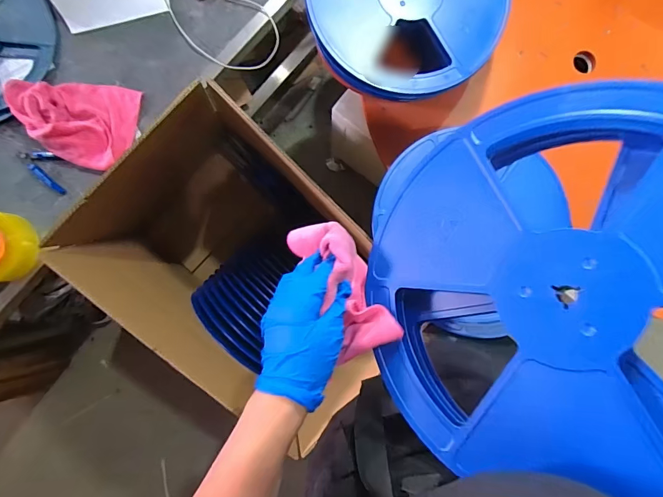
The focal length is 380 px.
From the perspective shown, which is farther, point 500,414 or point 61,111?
point 61,111

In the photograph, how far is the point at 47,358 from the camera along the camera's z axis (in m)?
1.06

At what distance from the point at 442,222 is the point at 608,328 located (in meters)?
0.14

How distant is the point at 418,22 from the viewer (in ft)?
1.97

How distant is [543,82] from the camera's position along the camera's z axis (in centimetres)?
74.2

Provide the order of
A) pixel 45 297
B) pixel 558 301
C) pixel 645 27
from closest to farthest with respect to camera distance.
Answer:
1. pixel 558 301
2. pixel 645 27
3. pixel 45 297

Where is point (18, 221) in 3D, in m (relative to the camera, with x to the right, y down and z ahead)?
(-0.622, -0.054, 0.771)

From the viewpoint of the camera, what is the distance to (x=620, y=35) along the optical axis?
0.72 metres

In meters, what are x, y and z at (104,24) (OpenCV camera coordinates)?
(-0.471, -0.464, 0.801)

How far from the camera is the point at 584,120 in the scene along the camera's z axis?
0.969 ft

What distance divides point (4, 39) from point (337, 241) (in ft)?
2.93

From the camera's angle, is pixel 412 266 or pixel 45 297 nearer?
pixel 412 266

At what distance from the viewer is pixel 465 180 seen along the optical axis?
33.4 cm

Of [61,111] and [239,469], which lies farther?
[61,111]

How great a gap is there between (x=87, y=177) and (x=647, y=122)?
899 mm

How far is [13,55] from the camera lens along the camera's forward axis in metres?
0.78

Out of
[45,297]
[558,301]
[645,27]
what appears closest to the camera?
[558,301]

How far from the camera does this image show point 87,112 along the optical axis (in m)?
0.77

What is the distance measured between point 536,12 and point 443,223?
0.67 metres

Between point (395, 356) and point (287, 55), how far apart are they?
1.08 metres

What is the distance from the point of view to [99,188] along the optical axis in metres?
0.61

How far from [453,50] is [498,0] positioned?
11.0cm

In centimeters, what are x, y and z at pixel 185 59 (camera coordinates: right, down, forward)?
(-29.4, -38.2, 77.9)
